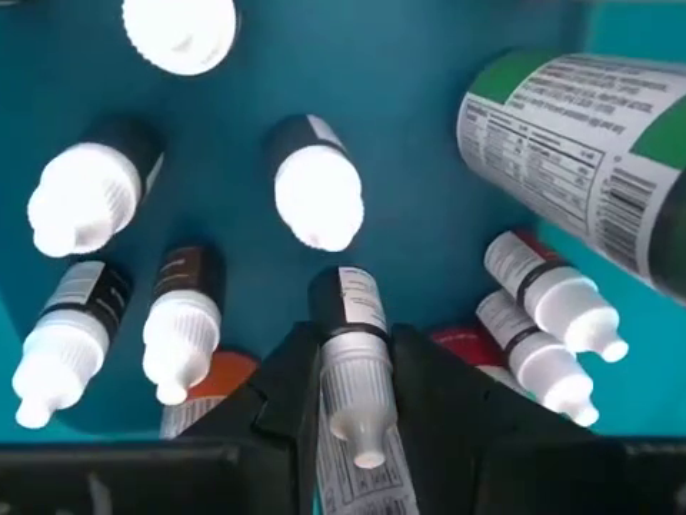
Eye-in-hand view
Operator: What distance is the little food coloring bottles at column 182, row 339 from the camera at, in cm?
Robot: 9 cm
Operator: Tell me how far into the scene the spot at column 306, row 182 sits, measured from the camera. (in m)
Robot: 0.09 m
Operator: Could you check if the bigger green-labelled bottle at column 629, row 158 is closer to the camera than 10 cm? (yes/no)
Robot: yes
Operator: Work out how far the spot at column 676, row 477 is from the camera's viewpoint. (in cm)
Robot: 4 cm
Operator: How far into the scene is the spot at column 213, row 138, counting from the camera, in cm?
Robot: 12 cm
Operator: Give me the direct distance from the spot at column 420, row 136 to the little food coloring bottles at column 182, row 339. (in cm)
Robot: 8 cm
